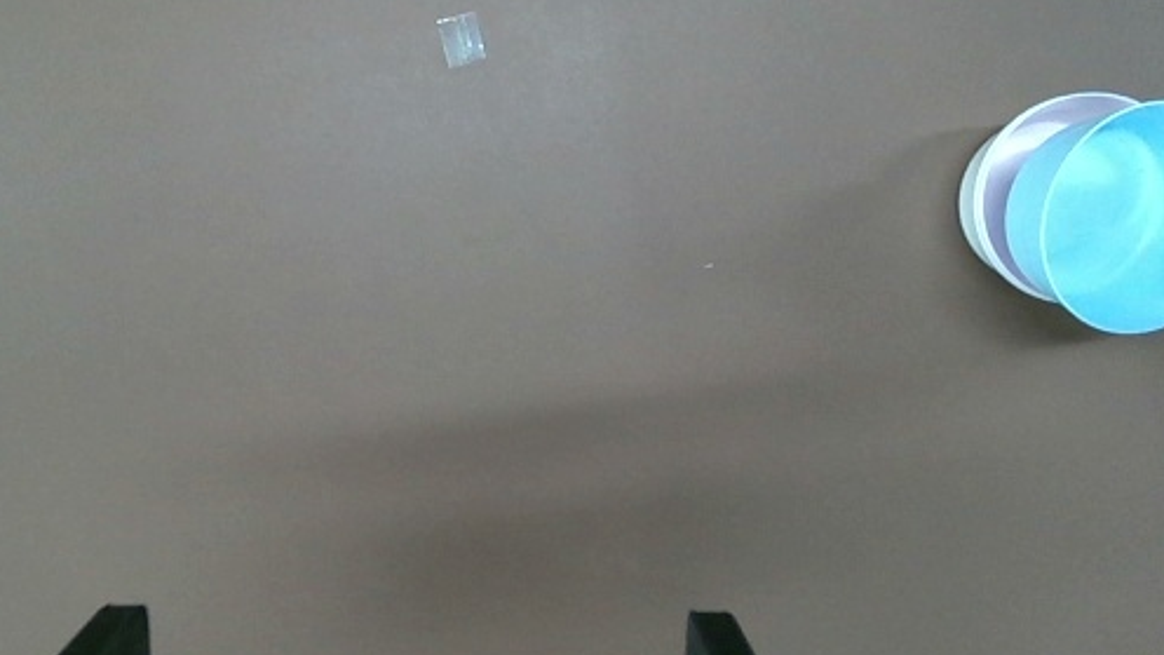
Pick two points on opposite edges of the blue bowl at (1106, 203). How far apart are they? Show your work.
Physical size ≈ 12.3 cm
Opposite edges: (1114, 116), (1114, 332)
Size in pixels = 332 - 116 = 216 px
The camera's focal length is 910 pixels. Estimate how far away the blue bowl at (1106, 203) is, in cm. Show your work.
Distance = focal length · physical size / size in pixels = 910 · 12.3 / 216 = 51.8 cm
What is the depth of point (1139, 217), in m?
0.521
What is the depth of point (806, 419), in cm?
55.3
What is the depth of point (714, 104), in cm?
54.3
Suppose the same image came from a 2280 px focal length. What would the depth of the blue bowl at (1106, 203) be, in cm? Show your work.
Distance = focal length · physical size / size in pixels = 2280 · 12.3 / 216 = 129.8 cm
